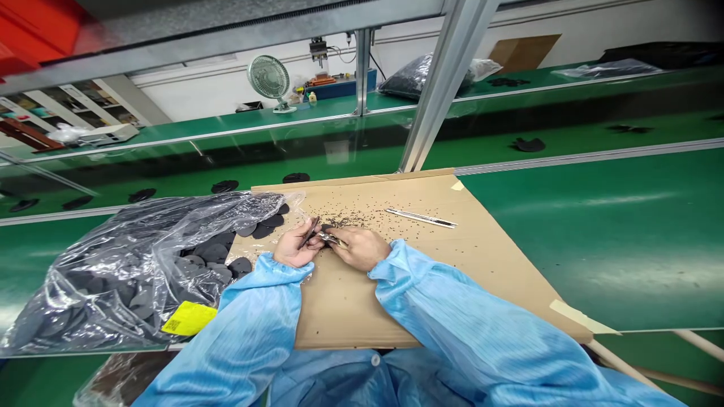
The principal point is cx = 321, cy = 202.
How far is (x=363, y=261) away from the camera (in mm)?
273

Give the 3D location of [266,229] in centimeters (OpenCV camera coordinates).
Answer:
(-13.1, 8.6, 42.4)

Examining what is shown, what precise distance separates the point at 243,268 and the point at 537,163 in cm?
77.2

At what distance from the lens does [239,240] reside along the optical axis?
40.9 cm

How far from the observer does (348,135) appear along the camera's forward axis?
5.067ft

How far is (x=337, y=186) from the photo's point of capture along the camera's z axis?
0.490 meters

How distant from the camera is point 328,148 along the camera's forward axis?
136.9cm

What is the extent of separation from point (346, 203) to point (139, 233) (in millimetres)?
497

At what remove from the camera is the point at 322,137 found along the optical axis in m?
1.389

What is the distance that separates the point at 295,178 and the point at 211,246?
328mm

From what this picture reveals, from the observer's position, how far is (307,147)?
4.670ft

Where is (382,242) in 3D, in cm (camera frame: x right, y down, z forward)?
(9.9, 8.6, 28.8)

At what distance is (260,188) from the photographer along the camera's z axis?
1.700 ft

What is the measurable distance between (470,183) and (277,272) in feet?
1.652

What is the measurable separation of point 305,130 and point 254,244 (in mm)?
1193

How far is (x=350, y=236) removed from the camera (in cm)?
28.5

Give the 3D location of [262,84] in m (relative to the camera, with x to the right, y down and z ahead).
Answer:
(-0.304, -0.797, 0.905)
